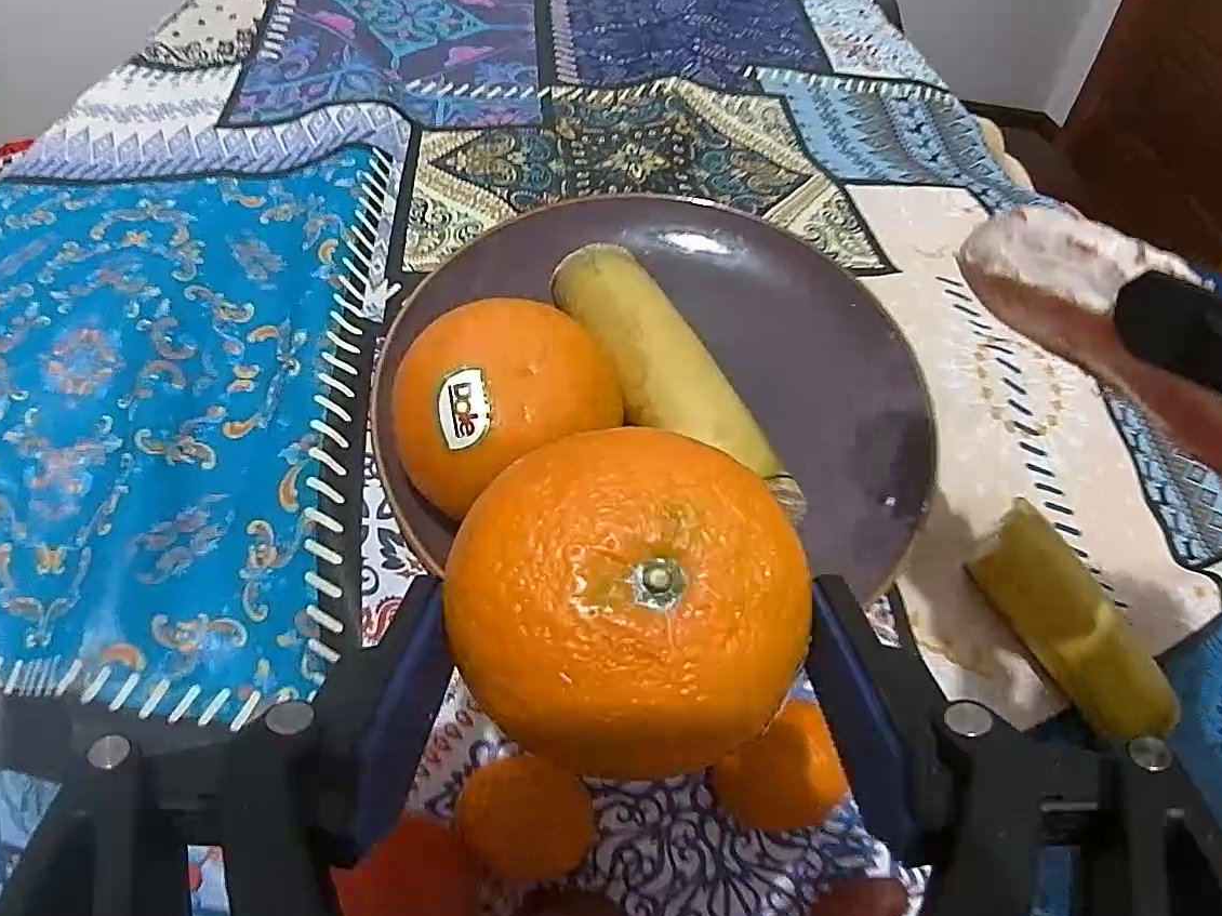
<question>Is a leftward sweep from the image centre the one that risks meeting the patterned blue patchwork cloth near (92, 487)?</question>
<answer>yes</answer>
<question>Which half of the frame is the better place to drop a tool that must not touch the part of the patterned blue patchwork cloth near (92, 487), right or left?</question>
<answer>right</answer>
